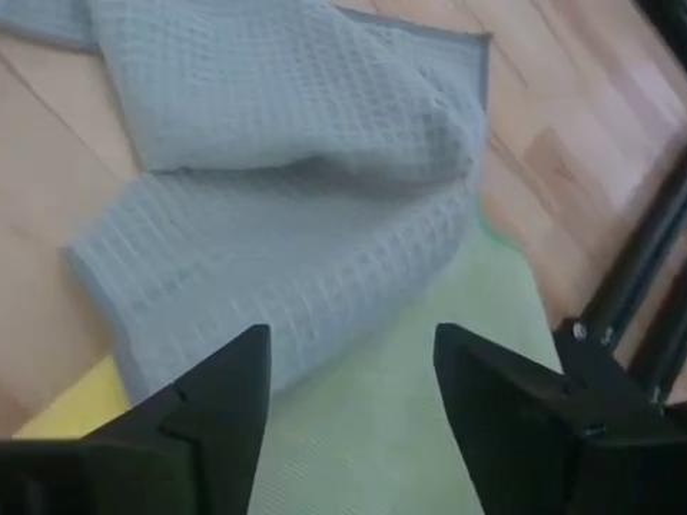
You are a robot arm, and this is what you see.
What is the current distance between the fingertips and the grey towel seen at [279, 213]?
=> Approx. 136 millimetres
